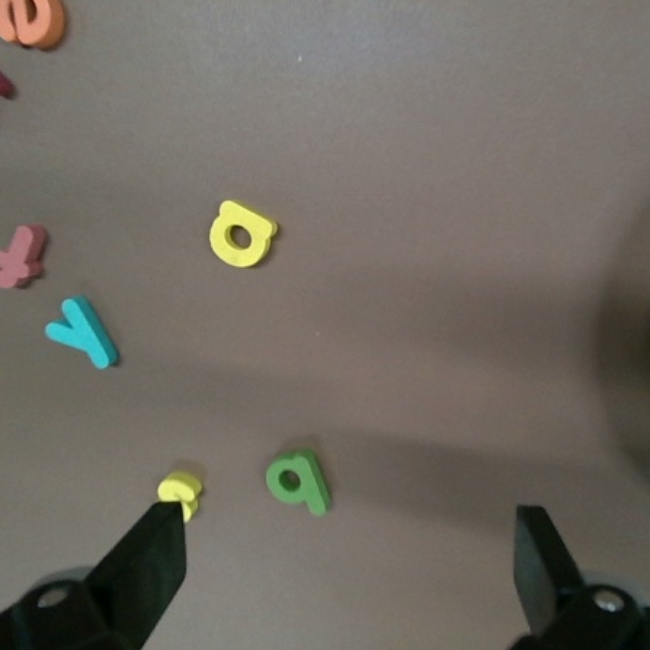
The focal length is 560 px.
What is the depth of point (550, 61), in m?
0.212
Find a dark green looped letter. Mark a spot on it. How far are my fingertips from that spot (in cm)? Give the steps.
Where the fingertips would meet: pixel (354, 518), depth ≈ 16.4 cm
Dark green looped letter: pixel (298, 479), depth ≈ 27.3 cm
Forward = object depth - fingertip depth = 27.3 - 16.4 = 10.9 cm
Right of the fingertips ≈ -3.5 cm
Down from the fingertips ≈ 2.1 cm
Straight-line distance = √(forward² + right² + down²) = √(10.9² + (-3.5)² + 2.1²) = 11.6 cm
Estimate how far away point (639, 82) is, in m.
0.210
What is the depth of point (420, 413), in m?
0.256
